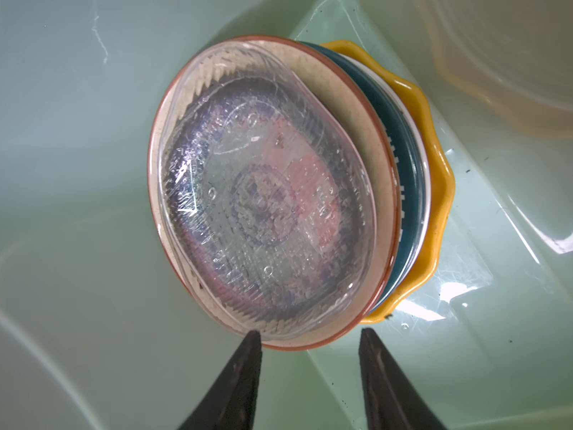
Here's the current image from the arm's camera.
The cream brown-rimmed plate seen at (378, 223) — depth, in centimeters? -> 12.1 centimeters
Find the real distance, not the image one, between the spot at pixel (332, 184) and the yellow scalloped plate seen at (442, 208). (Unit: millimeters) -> 65 millimeters
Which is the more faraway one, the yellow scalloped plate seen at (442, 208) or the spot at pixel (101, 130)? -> The spot at pixel (101, 130)
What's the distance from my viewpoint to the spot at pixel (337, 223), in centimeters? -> 14.3 centimeters
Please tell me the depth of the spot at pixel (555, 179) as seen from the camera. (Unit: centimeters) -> 12.3 centimeters
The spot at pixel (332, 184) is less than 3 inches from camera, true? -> No
